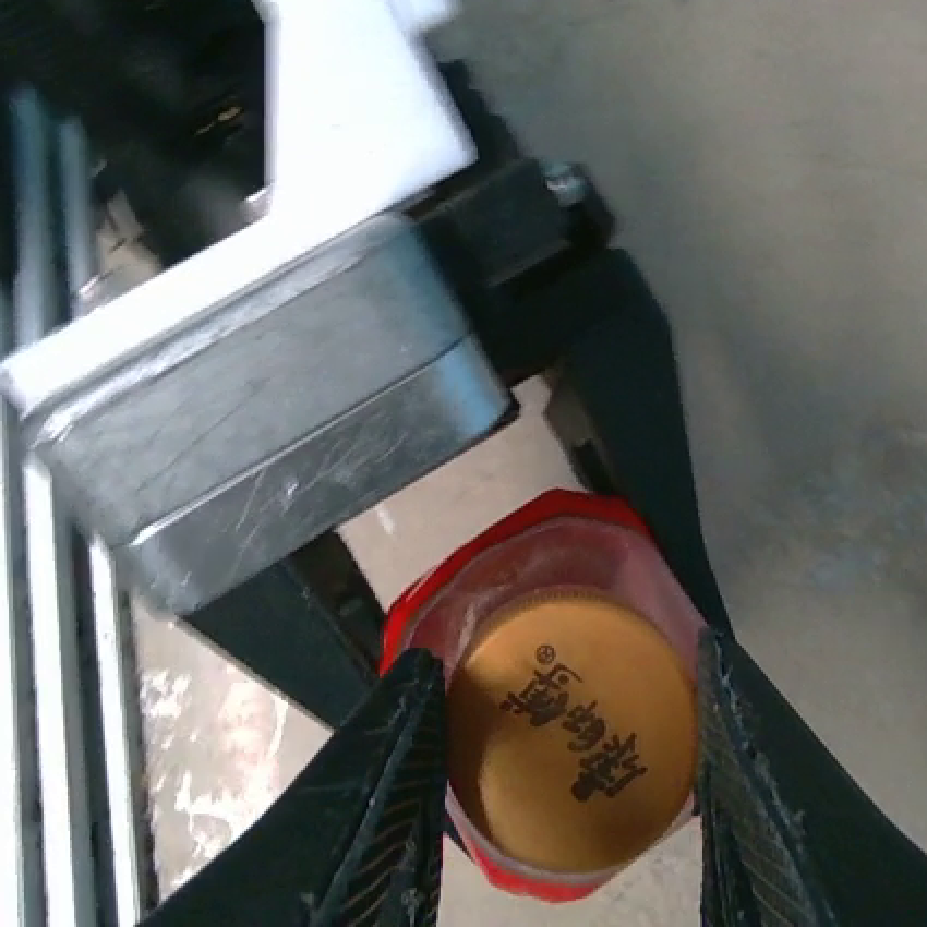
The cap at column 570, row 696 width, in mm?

Probably around 21 mm.

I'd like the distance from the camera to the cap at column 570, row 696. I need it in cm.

About 8.7 cm from the camera.

